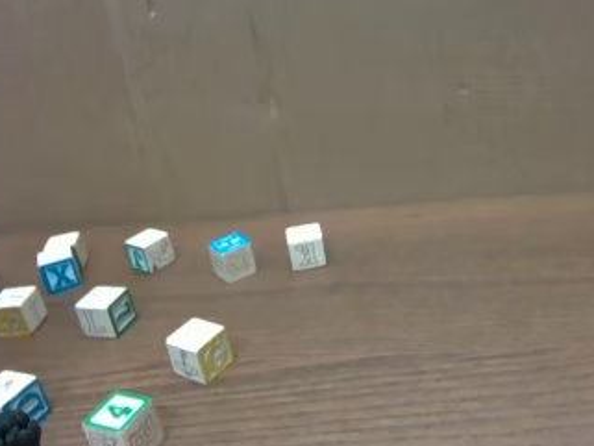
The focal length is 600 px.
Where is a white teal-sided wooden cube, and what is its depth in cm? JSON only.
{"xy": [123, 424], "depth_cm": 33.5}
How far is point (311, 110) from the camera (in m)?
0.606
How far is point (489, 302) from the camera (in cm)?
45.0
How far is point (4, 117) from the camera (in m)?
0.653
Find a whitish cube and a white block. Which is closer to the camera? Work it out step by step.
Whitish cube: pixel (106, 309), depth ≈ 45.9 cm
White block: pixel (200, 350), depth ≈ 39.4 cm
Comparison: 39.4 < 45.9
Closer: white block
